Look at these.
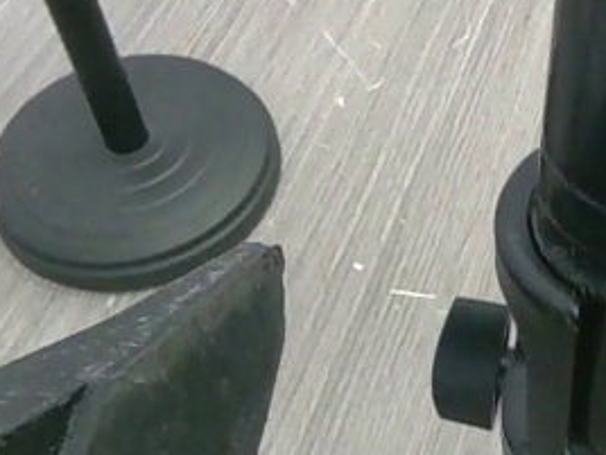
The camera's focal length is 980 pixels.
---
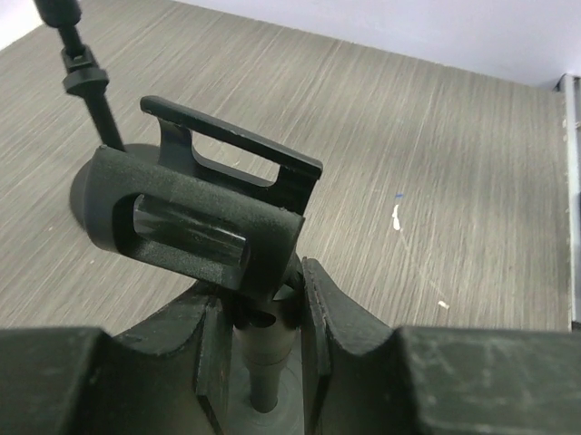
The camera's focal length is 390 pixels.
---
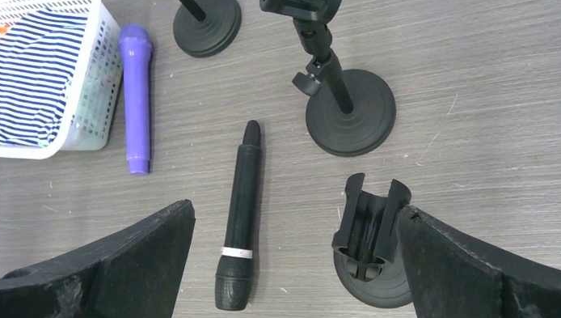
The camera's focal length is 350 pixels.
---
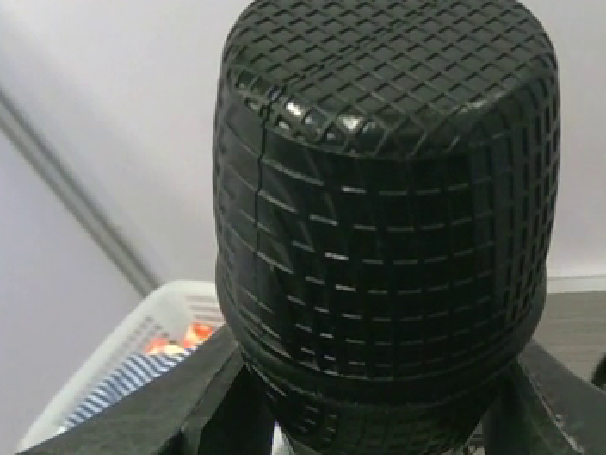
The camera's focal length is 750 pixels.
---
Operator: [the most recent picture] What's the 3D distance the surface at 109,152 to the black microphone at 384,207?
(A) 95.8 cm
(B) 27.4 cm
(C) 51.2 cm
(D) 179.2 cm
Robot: A
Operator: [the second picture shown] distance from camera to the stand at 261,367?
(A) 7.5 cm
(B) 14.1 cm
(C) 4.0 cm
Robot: B
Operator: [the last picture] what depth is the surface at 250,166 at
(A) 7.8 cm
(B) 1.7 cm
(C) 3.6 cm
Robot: A
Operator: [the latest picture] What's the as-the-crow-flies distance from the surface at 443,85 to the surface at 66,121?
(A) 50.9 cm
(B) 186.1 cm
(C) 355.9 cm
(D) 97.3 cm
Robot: D
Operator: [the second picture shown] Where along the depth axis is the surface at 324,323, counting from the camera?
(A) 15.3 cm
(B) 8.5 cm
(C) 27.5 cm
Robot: B
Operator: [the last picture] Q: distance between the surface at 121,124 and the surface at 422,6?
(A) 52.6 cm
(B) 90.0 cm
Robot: B
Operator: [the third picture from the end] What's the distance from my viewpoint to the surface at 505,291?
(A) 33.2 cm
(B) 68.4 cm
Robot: A
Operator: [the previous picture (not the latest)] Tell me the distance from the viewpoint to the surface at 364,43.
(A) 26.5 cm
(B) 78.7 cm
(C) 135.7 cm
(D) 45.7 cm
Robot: D
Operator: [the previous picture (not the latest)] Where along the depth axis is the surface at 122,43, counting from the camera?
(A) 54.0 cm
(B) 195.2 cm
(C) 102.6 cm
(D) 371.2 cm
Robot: A
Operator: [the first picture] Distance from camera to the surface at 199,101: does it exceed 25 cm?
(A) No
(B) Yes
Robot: B
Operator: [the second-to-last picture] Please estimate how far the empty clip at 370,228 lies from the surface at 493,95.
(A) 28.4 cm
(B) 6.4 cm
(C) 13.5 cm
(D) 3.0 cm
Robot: A
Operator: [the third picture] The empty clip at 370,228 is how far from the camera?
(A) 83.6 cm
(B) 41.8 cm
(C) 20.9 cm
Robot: C
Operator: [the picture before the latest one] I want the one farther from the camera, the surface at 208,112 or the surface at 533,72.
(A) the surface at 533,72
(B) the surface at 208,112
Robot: B
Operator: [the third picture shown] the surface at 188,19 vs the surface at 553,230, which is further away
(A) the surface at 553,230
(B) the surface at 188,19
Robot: B
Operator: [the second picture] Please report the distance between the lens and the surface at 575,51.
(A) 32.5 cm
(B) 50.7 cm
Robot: B
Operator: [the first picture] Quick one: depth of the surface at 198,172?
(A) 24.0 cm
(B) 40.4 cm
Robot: B
